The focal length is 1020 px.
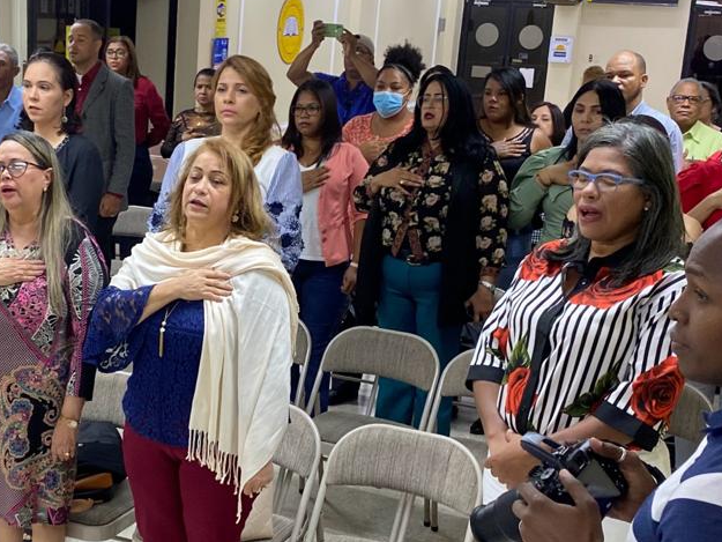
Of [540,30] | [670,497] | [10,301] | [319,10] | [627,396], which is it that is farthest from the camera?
[540,30]

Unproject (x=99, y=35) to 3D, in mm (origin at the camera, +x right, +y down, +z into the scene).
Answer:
(-1418, -1279, 5508)

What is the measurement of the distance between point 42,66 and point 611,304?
245cm

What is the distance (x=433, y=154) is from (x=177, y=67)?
6.10 m

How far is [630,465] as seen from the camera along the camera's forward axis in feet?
4.51

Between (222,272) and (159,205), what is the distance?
2.14 feet

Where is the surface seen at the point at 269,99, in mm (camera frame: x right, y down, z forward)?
(-325, -608, 3620)

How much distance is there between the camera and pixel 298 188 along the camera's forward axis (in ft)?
12.3

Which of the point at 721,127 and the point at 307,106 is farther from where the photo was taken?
the point at 721,127

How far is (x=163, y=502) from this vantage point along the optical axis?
2690 mm

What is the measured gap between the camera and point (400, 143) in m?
4.27

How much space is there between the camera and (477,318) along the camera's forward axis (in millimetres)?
4199

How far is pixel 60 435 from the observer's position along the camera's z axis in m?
2.87

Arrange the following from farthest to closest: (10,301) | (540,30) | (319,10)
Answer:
1. (540,30)
2. (319,10)
3. (10,301)

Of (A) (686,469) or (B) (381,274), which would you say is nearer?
(A) (686,469)

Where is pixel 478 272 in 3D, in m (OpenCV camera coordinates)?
(0.48, 0.00, 4.14)

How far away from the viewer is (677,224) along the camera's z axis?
2331 mm

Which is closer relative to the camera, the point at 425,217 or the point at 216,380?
the point at 216,380

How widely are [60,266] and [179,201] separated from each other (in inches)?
16.6

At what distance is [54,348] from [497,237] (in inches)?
75.5

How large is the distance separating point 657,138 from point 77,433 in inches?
77.2

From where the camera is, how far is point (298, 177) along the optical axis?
3744 millimetres

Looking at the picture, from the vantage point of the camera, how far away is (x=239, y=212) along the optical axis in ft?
8.96
